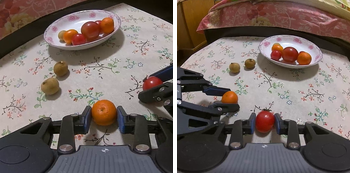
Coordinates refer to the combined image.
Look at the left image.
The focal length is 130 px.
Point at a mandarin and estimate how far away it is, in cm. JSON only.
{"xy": [104, 112], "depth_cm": 13.4}
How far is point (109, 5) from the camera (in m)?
0.382
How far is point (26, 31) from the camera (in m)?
0.282
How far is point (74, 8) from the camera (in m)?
0.325
